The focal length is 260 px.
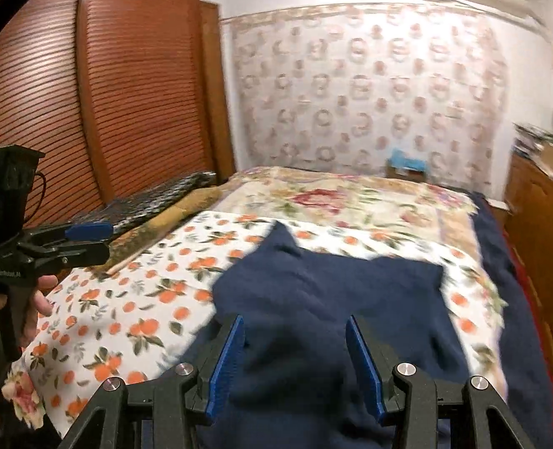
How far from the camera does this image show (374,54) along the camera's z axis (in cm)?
150.8

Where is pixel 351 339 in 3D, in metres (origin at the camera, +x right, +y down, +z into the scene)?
(0.031, 0.048, 0.098)

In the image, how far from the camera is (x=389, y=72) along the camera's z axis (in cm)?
152.9

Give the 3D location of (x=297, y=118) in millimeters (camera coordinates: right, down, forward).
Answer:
(161, -880, 2011)

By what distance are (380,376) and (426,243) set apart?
12.45 inches

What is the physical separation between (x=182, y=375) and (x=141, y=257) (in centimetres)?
37.1

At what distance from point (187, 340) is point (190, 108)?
1.276 meters

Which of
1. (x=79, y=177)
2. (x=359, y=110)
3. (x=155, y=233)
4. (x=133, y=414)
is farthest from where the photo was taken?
(x=359, y=110)

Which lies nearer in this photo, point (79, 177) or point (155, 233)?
point (155, 233)

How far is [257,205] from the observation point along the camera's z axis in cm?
116.2

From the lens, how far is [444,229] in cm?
84.5

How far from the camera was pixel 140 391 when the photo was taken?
0.203ft

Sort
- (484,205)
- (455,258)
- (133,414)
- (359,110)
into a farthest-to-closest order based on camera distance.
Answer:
(359,110)
(484,205)
(455,258)
(133,414)

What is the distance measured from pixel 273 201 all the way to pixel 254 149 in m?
1.293

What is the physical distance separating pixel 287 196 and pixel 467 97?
152.0cm

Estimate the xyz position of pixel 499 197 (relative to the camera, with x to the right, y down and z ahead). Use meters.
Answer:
(1.729, -0.279, 1.459)

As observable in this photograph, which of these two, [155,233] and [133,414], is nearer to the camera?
[133,414]

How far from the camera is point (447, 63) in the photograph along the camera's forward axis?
4.164ft

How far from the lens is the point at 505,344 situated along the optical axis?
36.5 cm

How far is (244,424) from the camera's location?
0.451 ft

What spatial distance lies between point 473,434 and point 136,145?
121.2 centimetres

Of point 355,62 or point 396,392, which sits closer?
point 396,392

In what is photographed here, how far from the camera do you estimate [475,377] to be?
2.12 inches
